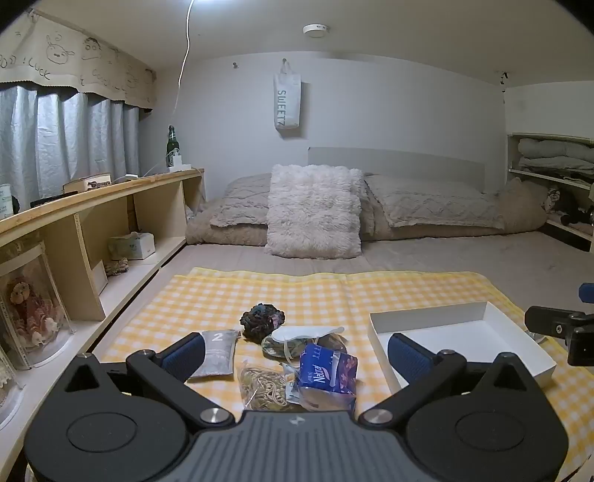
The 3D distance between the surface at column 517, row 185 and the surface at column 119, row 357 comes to 81.6 in.
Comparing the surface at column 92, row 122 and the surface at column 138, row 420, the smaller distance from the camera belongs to the surface at column 138, row 420.
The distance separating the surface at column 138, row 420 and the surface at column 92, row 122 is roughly 49.1 in.
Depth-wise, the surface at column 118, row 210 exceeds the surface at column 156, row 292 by 9.4 in.
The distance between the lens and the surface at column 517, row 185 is 50.6 in.
